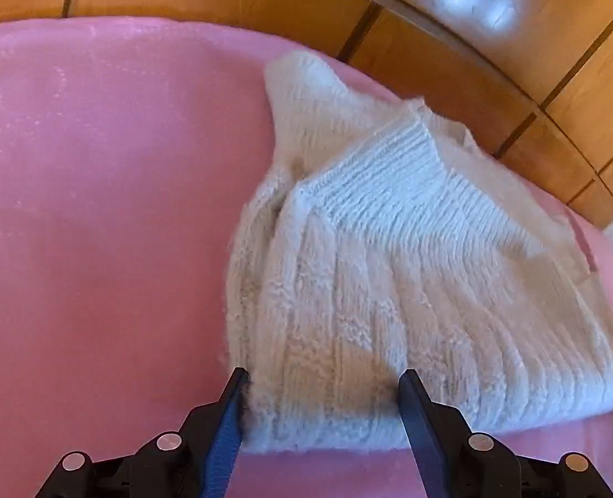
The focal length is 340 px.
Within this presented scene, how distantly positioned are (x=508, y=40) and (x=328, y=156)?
45.8cm

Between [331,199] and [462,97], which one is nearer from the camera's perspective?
[331,199]

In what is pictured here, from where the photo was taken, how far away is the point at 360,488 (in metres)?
0.106

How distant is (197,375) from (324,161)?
0.143 m

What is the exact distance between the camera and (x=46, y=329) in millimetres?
94

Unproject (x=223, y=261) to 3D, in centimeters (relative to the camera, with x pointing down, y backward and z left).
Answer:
(0.5, -14.9, 3.7)

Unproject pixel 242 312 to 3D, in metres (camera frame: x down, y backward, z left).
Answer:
(0.024, -0.128, 0.025)

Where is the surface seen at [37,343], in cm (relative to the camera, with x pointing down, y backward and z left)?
(2.9, -8.9, 9.6)

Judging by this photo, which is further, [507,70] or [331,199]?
[507,70]

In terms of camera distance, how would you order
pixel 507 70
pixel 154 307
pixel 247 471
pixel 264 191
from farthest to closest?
pixel 507 70, pixel 264 191, pixel 154 307, pixel 247 471

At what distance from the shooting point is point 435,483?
0.065 meters

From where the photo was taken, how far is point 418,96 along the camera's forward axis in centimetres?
47.9

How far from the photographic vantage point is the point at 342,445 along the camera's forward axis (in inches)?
4.30

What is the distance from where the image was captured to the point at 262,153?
214mm

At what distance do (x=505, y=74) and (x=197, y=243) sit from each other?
22.41 inches

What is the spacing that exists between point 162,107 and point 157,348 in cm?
16.7

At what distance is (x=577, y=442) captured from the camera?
0.173m

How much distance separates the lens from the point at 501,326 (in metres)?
0.166

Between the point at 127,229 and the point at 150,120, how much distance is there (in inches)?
3.64

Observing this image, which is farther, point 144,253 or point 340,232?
point 340,232

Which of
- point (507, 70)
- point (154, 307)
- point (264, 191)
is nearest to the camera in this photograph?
point (154, 307)

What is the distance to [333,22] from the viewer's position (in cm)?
37.8

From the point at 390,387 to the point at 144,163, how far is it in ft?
0.534
